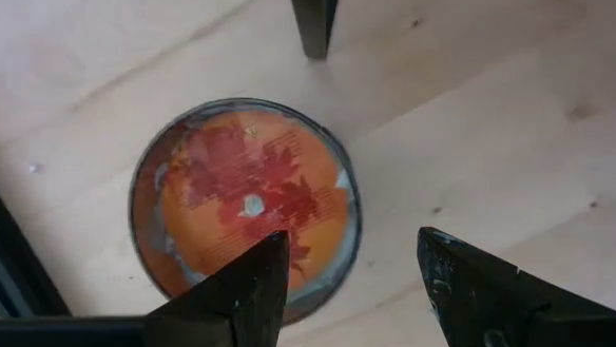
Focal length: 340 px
If I'm looking through this camera, how far away is the surface at (236, 283)? A rough figure will do.
about 7 cm

If I'm looking through this camera, how far away is the surface at (216, 133)? A rough figure will do.
about 12 cm

If I'm looking through this camera, how far away is the surface at (463, 311)? A rough figure will do.
about 8 cm

If I'm looking through this camera, how far away is the surface at (398, 146)? A rough figure will do.
about 19 cm

